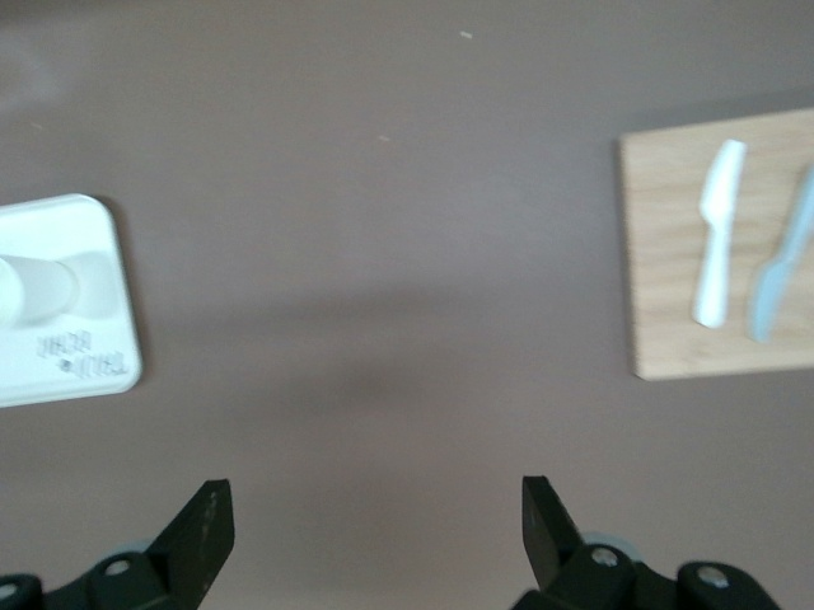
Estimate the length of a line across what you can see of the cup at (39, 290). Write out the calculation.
Real size: about 6.3 cm
Edges: (39, 259), (39, 320)
Size in pixels = 320 - 259 = 61 px
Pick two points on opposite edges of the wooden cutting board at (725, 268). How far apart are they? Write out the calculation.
Real size: about 24.0 cm
Edges: (716, 122), (732, 373)
Size in pixels = sqrt((732 - 716)^2 + (373 - 122)^2) = 252 px
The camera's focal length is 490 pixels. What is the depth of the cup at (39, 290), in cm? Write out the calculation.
Distance from the camera = focal length * real size / size in pixels = 490 * 6.3 / 61 = 50.6 cm
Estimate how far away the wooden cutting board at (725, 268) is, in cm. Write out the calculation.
Distance from the camera = focal length * real size / size in pixels = 490 * 24.0 / 252 = 46.7 cm
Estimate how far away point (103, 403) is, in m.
0.56
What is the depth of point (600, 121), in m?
0.47
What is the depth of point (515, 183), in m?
0.49
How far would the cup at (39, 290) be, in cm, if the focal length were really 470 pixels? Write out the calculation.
Distance from the camera = focal length * real size / size in pixels = 470 * 6.3 / 61 = 48.5 cm
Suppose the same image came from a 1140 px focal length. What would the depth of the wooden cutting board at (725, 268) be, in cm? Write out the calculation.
Distance from the camera = focal length * real size / size in pixels = 1140 * 24.0 / 252 = 108.6 cm
